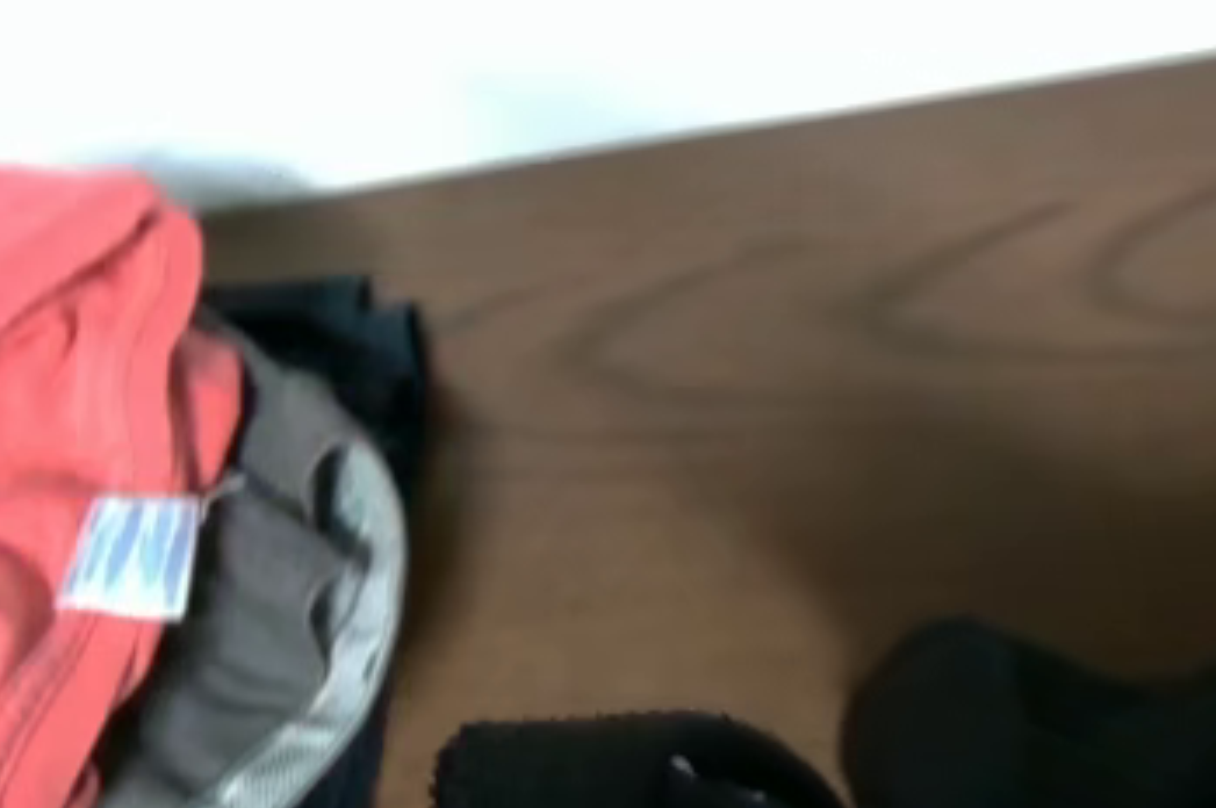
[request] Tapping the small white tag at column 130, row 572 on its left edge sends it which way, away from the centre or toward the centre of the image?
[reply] toward the centre
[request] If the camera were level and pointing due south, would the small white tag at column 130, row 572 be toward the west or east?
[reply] east
